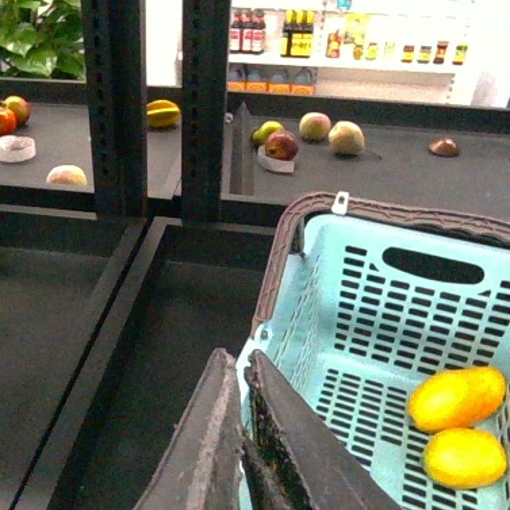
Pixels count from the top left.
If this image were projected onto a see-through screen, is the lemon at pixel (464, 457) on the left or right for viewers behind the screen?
left
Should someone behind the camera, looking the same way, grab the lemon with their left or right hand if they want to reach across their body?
left
